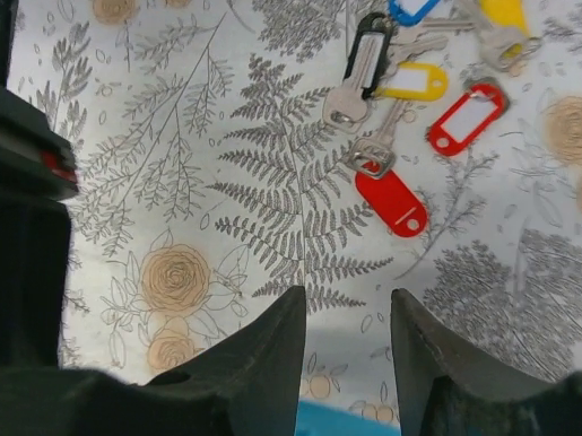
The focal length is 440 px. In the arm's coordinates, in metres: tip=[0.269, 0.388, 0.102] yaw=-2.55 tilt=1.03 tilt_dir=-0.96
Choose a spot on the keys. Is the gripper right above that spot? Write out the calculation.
Keys: at (418, 76)
Spot straight below the gripper: (355, 305)
Error right in the image ~ 0.036 m
Error up in the image ~ 0.127 m
Image right, in the arm's axes = (cos(yaw), sin(yaw)) = (cos(-2.55), sin(-2.55)) = (-0.830, -0.558)
Image up, in the arm's axes = (-sin(yaw), cos(yaw)) = (0.558, -0.830)
Move = error right * image right + error up * image up = 0.036 * (-0.830, -0.558) + 0.127 * (0.558, -0.830) = (0.041, -0.125) m
New position = tip + move = (0.269, 0.388) + (0.041, -0.125) = (0.310, 0.263) m
Length of the move = sqrt(0.041**2 + (-0.125)**2) = 0.132 m
Lined up (within 0.02 m)? 0.132 >= 0.02, so no
